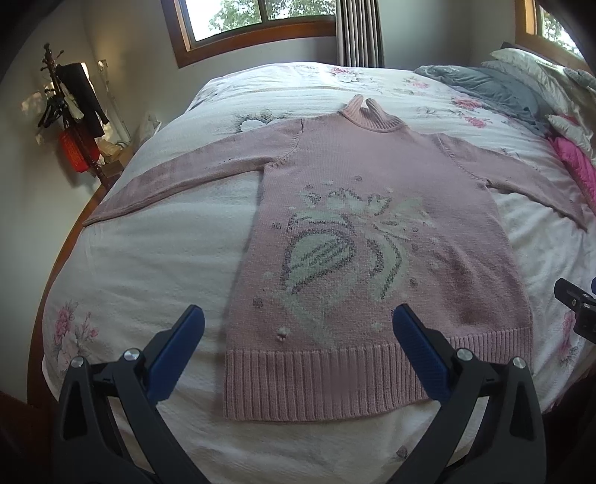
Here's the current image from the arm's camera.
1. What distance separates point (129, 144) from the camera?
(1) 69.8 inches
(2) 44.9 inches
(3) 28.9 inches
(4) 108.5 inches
(1) 69.8 inches
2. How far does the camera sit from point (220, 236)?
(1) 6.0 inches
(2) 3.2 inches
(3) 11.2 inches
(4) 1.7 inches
(3) 11.2 inches
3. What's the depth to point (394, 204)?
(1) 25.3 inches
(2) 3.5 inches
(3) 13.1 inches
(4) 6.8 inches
(3) 13.1 inches
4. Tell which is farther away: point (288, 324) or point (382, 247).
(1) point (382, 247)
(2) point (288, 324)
(1) point (382, 247)
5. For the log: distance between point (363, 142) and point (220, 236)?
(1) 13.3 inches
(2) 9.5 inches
(1) 13.3 inches
